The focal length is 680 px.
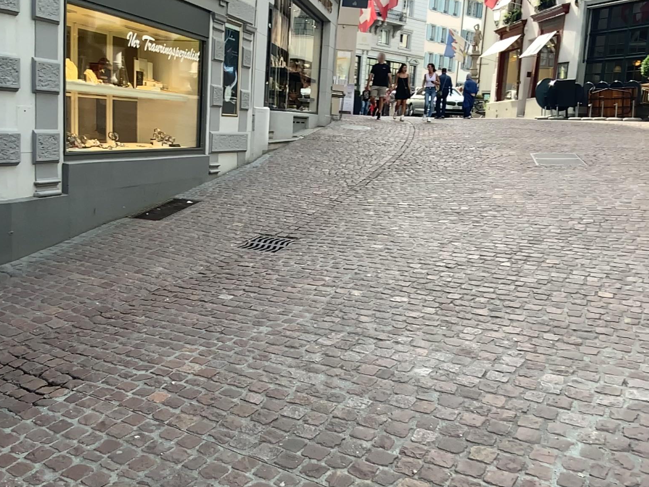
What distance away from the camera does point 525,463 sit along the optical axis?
2.45m

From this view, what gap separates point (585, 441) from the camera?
2.59 metres

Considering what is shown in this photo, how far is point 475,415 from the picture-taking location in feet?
9.14

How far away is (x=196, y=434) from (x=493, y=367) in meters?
1.43

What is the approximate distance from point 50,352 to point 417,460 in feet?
6.93

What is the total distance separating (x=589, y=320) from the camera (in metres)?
3.93

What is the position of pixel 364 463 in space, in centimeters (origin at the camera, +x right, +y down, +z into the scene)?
(14, 80, 247)

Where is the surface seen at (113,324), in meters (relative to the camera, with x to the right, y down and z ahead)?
(-1.24, 0.47, 3.95)

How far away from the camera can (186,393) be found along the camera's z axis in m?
3.05

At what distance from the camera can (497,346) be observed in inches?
139

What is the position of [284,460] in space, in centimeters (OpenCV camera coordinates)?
(-15, 80, 251)

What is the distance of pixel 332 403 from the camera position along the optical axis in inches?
115

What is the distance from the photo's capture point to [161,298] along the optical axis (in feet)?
14.4

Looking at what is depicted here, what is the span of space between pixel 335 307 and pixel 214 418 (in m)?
1.47

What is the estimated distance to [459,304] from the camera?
4.23 meters

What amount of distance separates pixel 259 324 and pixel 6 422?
1.44m
